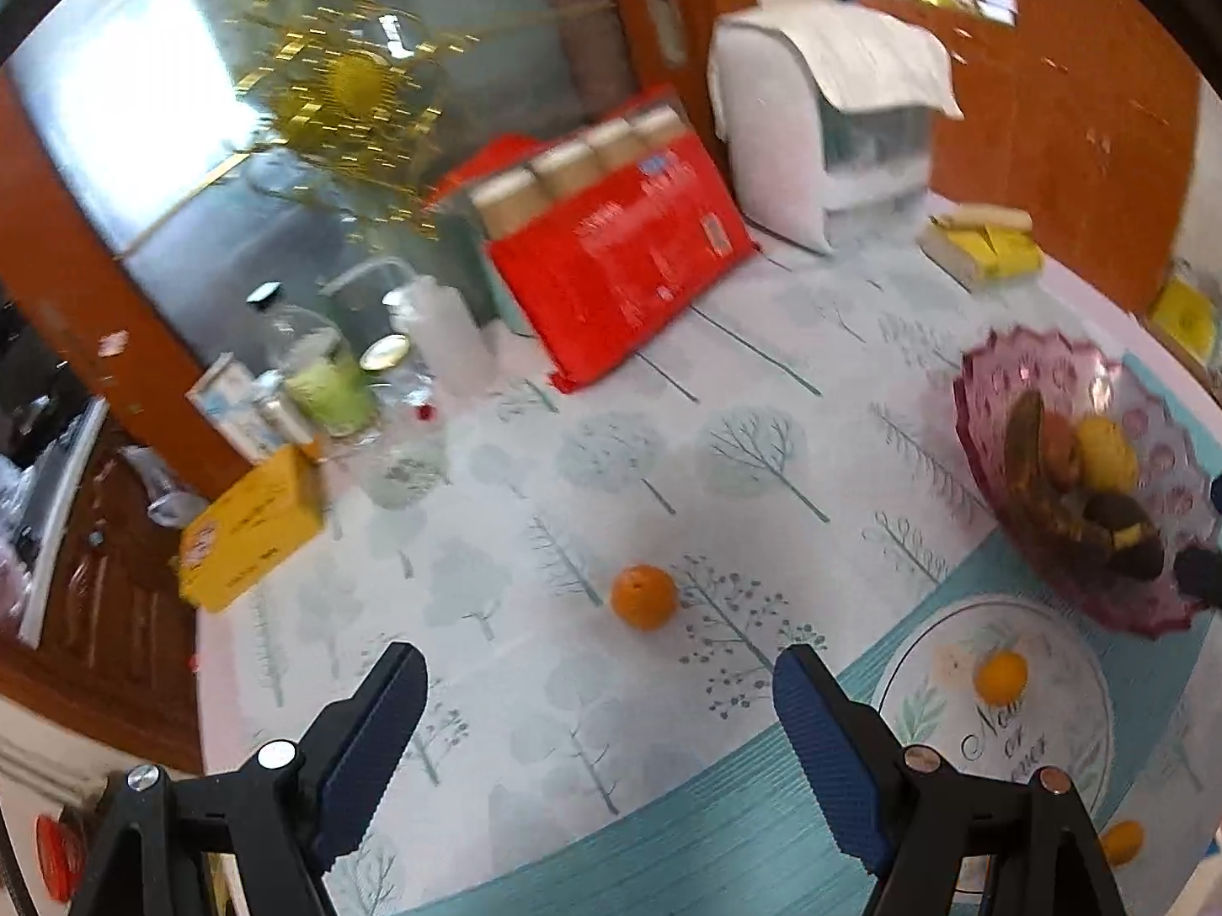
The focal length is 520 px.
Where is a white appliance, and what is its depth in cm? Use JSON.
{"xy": [833, 121], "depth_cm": 36.0}
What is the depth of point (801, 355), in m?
0.43
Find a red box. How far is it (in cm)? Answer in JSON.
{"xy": [622, 264], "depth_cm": 41.7}
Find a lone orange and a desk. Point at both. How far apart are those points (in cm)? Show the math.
Lone orange: pixel (643, 597), depth ≈ 31.4 cm
Desk: pixel (681, 913), depth ≈ 22.8 cm
Difference across the image ≈ 17.8 cm
Depth difference = 31.4 − 22.8 = 8.6 cm
Distance = √(difference across the image² + depth difference²) = √(17.8² + 8.6²) = 19.8 cm
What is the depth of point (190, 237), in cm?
35.7
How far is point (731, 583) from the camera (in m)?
0.34
